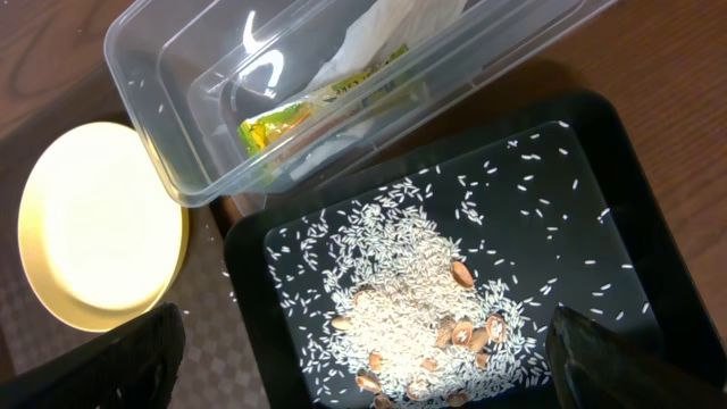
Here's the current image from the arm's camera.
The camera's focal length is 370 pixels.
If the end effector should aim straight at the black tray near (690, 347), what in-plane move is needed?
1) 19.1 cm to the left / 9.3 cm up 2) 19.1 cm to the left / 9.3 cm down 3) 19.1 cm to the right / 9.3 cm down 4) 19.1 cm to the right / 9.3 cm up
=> 3
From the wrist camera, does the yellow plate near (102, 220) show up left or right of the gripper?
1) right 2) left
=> 2
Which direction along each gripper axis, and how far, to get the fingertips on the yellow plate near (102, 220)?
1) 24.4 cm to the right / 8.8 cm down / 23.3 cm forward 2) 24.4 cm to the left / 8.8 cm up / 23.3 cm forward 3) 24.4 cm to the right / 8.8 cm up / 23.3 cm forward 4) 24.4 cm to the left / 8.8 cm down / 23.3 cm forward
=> 4
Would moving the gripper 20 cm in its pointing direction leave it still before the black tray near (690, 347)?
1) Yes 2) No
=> 2
